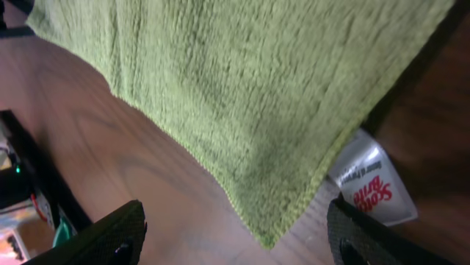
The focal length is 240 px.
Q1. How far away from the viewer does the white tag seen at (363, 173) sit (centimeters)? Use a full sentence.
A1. The white tag seen at (363, 173) has a depth from the camera of 8.4 centimeters.

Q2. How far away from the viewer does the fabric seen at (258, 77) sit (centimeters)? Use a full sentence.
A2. The fabric seen at (258, 77) has a depth from the camera of 10.1 centimeters.

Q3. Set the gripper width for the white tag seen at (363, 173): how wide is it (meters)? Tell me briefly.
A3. The white tag seen at (363, 173) measures 0.021 meters across.

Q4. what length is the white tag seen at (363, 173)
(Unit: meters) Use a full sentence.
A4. The object referred to as the white tag seen at (363, 173) is roughly 0.031 meters long.

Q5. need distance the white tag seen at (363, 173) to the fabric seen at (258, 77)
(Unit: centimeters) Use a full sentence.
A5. The fabric seen at (258, 77) lies at a distance from the white tag seen at (363, 173) of about 5.4 centimeters.

